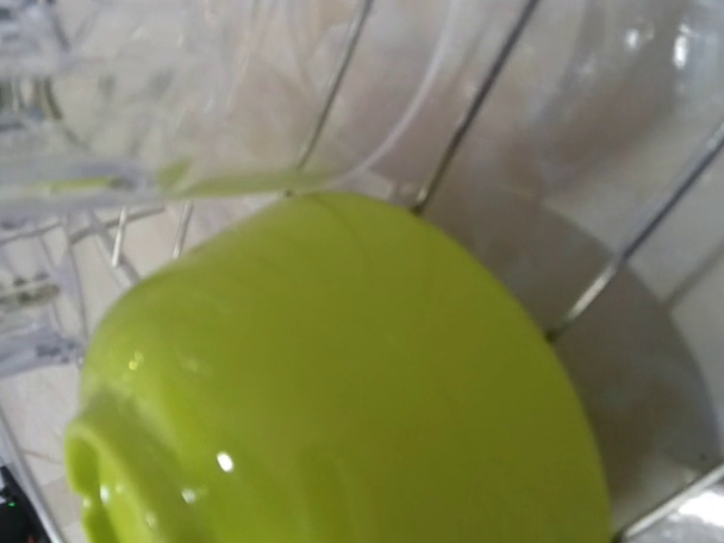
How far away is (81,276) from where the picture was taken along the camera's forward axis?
0.990ft

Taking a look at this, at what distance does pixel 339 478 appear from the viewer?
0.240 feet

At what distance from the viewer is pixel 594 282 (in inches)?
4.27

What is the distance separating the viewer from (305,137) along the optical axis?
15.4 cm

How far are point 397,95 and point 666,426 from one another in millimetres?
87

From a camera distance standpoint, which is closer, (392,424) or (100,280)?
(392,424)

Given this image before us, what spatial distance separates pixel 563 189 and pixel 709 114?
0.030 m

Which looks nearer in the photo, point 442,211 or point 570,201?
point 570,201

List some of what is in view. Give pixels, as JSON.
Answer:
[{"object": "glass", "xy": [214, 97]}, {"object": "bowl", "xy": [344, 394]}]

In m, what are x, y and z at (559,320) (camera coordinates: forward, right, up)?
(0.115, 0.039, -0.010)

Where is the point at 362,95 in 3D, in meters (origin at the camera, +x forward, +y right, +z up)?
(0.137, 0.000, 0.040)

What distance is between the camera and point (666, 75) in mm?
90

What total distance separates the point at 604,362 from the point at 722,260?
1.19 inches

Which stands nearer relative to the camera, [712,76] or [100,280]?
[712,76]

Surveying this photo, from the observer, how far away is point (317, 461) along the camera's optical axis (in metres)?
0.074

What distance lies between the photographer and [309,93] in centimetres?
14.9

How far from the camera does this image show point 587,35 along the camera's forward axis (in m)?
0.098

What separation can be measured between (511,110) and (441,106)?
17mm
